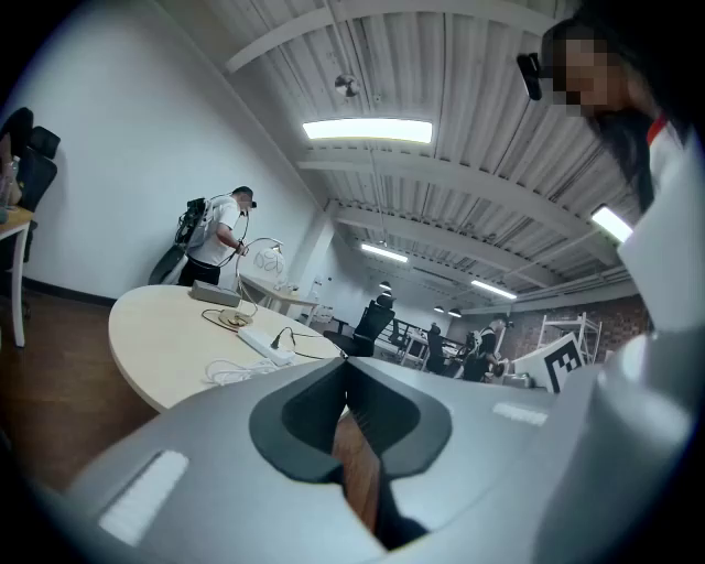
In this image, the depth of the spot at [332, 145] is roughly 2.09 metres.
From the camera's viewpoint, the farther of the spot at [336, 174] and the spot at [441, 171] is the spot at [336, 174].
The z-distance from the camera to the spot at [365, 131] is 1.17 metres.
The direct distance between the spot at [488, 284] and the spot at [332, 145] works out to 4.04 metres.
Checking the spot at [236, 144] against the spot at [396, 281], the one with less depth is the spot at [236, 144].
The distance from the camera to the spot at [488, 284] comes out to 3.02 metres.
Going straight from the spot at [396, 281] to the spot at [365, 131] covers 3.90 metres.
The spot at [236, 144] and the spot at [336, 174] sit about 1.71 metres from each other.
